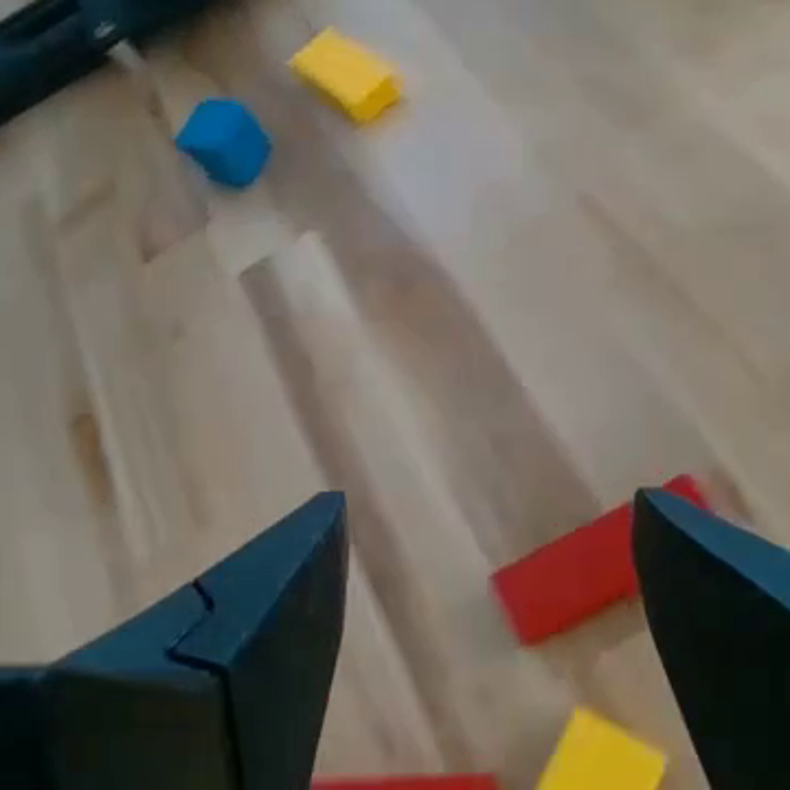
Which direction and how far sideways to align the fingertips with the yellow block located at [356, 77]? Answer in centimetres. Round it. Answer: left by 5 cm
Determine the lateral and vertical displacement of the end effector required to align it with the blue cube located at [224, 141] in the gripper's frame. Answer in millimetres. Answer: left by 114 mm, up by 50 mm
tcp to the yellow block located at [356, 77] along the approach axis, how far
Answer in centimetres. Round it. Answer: 30 cm
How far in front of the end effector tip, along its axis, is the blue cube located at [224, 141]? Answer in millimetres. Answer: 278 mm
